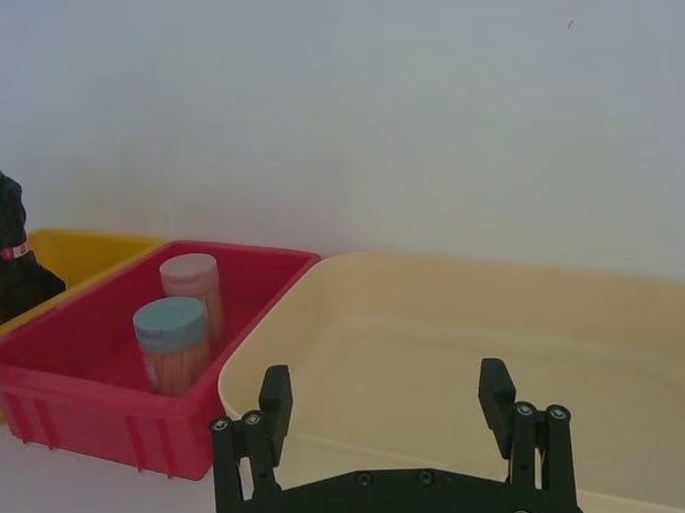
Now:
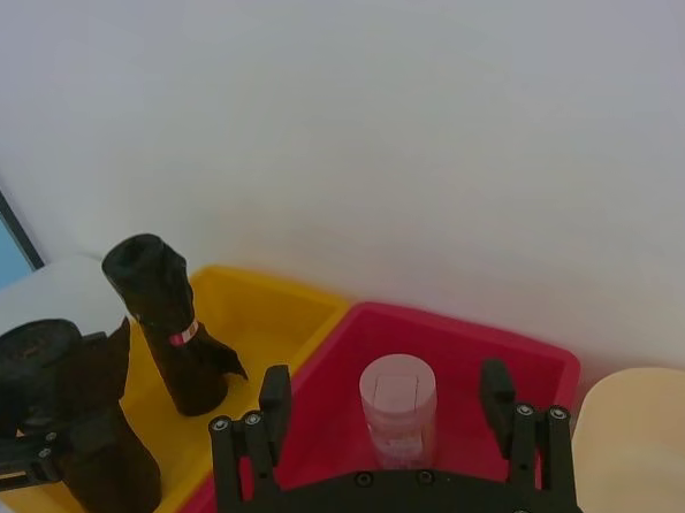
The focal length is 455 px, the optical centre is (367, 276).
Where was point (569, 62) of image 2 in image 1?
[285, 58]
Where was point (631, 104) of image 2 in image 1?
[319, 82]
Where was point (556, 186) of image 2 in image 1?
[291, 137]
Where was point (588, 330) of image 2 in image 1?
[328, 240]
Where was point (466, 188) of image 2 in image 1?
[240, 143]
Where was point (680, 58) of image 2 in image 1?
[336, 56]
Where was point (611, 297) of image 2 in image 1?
[335, 211]
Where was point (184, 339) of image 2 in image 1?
[15, 255]
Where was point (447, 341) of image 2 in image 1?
[236, 259]
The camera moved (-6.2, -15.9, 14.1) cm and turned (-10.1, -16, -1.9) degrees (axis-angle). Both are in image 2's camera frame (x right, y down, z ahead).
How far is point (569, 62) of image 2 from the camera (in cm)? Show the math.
Match in image 1: (285, 58)
Lens distortion: small
Corrected for the turn = (285, 58) rotated by (10.1, 16, 1.9) degrees = (421, -49)
Disparity in x = 421 - 569 = -148 px
Pixels from centre = 421 - 367 = 54 px
Depth = (focal length × move right - pixels from centre × move ahead) / disparity = (455 × (-6.2) - 54 × 14.1) / (-148) = (-2821 - 761.4) / (-148) = -3582.4 / (-148) = 24.2 cm
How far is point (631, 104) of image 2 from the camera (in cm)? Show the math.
Match in image 1: (319, 82)
Lens distortion: small
Corrected for the turn = (319, 82) rotated by (10.1, 16, 1.9) degrees = (458, -25)
Disparity in x = 458 - 631 = -173 px
Pixels from centre = 458 - 367 = 91 px
Depth = (focal length × move right - pixels from centre × move ahead) / disparity = (455 × (-6.2) - 91 × 14.1) / (-173) = (-2821 - 1283.1) / (-173) = -4104.1 / (-173) = 23.7 cm
